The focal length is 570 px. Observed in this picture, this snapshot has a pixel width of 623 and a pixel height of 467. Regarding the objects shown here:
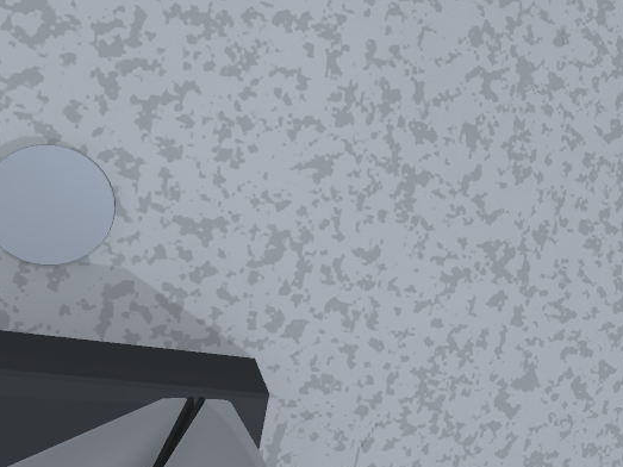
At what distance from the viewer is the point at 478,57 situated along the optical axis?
14.2 cm

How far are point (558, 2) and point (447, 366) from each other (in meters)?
0.10

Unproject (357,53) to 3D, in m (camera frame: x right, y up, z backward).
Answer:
(0.011, 0.043, -0.135)

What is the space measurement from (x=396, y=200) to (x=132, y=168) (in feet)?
0.20

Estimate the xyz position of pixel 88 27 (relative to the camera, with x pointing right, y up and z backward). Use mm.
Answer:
(-47, 43, -123)

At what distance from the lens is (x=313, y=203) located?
136 mm

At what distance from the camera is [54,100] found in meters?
0.12

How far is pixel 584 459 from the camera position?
15.8 cm

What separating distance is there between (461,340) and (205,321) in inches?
2.58

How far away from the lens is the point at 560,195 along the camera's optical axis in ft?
0.49

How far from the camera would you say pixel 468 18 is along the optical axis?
0.14 meters

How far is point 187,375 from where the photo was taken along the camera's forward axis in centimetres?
11.4

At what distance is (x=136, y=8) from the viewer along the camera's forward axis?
0.12 m

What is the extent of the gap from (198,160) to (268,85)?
0.02 meters

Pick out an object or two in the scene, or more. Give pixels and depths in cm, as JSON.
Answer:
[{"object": "coin", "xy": [48, 204], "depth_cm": 12.2}]
